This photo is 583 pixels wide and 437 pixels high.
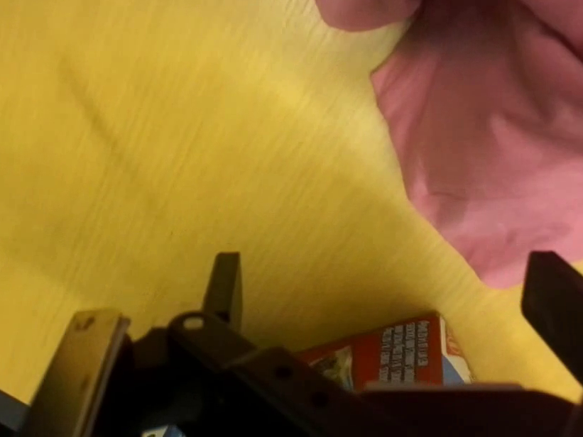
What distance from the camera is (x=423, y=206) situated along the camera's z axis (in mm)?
276

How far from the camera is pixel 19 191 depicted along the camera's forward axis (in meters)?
0.36

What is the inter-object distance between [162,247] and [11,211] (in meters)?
0.12

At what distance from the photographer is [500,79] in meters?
0.21

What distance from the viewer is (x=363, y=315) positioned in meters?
0.34

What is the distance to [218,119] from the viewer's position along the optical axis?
30.7 cm

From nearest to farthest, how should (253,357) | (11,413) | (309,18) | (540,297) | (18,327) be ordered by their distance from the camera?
(253,357) < (540,297) < (309,18) < (18,327) < (11,413)

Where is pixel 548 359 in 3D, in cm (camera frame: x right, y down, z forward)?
(16.2, 8.9, 32.8)

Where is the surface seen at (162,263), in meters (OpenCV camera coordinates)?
(-0.089, 0.031, 0.363)

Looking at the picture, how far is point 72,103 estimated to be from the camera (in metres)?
0.32

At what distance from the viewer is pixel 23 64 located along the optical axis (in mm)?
318

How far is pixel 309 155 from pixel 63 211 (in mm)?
181

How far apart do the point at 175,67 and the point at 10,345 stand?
0.947 ft

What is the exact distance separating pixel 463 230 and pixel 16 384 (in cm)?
40.3

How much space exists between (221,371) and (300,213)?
0.23 m

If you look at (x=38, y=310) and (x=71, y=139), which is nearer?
(x=71, y=139)

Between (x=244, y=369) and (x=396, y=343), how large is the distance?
24.6cm

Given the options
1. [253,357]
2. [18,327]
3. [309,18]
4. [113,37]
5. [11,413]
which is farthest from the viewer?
[11,413]

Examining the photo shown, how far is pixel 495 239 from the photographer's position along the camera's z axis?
26.1 cm

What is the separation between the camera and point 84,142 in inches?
13.13

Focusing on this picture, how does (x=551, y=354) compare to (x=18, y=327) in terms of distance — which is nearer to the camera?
(x=551, y=354)

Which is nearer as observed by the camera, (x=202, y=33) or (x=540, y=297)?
(x=540, y=297)

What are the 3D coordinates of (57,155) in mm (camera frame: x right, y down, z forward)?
(-154, -41, 342)
